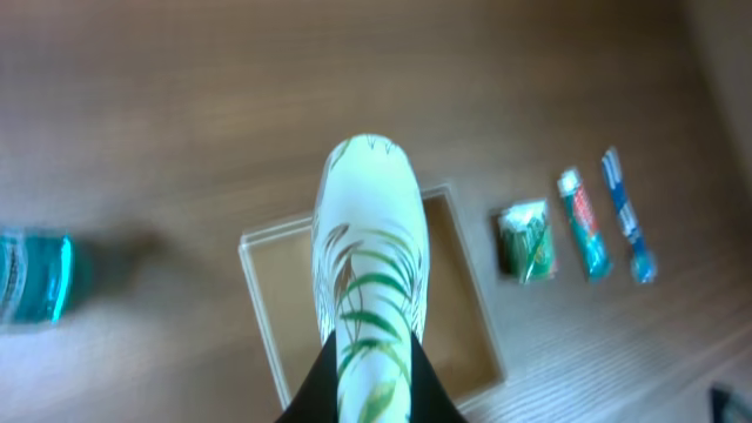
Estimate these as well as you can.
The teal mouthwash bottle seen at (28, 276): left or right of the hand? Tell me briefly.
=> Left for the teal mouthwash bottle seen at (28, 276).
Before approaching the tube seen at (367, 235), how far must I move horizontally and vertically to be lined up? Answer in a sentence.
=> It needs 0.002 metres to the left and 0.014 metres up.
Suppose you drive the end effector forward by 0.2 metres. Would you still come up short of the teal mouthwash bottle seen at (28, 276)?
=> No.
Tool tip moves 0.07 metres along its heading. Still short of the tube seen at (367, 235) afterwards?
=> No.
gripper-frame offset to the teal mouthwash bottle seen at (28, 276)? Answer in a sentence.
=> The TCP reaches the teal mouthwash bottle seen at (28, 276) after a tool-frame translation of 0.250 metres to the left, 0.089 metres down and 0.152 metres forward.
